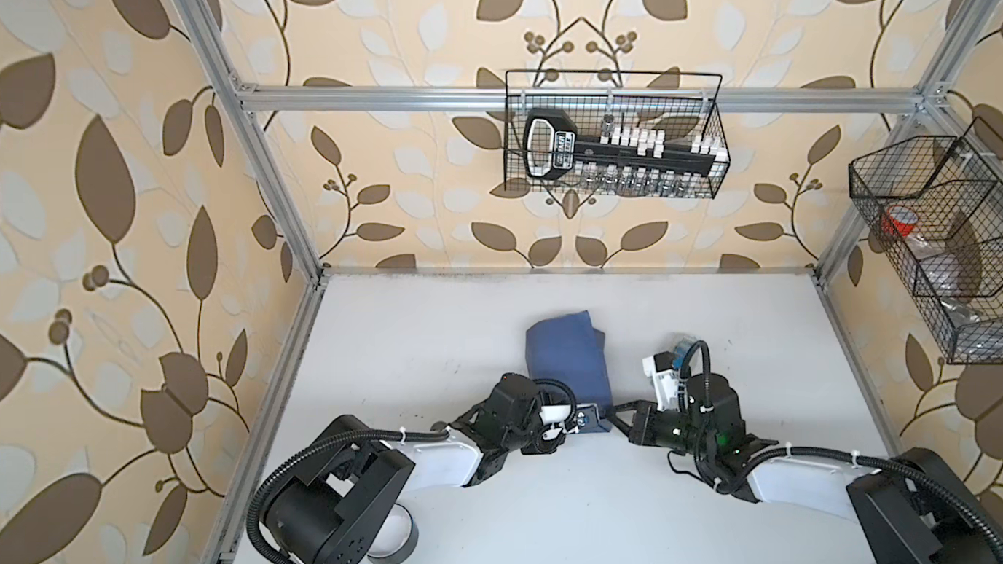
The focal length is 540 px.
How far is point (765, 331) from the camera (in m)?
1.118
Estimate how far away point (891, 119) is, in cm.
97.0
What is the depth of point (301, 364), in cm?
108.8
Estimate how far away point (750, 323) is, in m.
1.136
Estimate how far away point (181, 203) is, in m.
0.833
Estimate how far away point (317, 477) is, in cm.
49.5
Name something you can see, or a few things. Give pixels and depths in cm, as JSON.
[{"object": "black socket set rail", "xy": [553, 143], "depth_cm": 85.0}, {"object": "grey duct tape roll", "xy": [398, 541], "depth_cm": 81.0}]
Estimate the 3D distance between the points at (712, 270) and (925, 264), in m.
0.561
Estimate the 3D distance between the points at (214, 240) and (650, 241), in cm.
85.7
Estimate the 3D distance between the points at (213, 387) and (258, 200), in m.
0.389
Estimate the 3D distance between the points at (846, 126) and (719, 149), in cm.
33.8
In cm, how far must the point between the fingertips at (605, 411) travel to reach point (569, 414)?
11.6
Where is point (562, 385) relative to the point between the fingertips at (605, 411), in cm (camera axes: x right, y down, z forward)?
-7.5, -5.1, -7.9
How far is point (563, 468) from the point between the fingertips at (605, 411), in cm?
13.1
